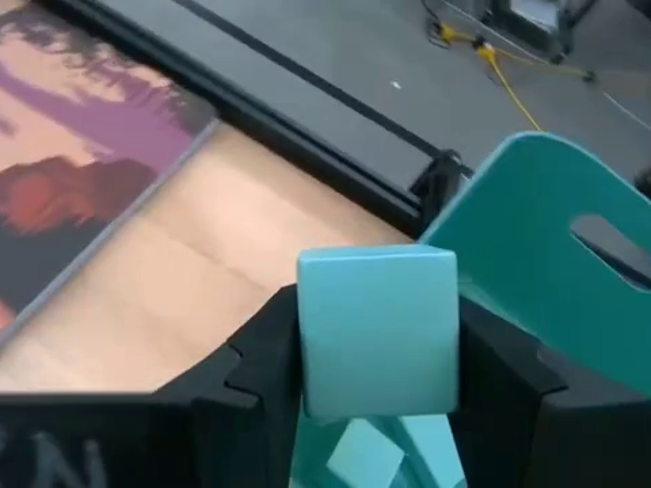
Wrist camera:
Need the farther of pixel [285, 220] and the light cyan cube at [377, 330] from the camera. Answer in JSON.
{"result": "pixel [285, 220]"}
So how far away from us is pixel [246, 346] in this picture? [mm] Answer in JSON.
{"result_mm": 76}
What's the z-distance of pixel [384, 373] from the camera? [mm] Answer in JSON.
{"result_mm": 80}
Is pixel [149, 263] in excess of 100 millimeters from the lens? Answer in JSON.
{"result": true}
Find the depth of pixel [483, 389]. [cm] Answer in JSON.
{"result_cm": 7.3}
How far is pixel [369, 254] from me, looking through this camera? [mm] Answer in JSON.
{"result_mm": 83}
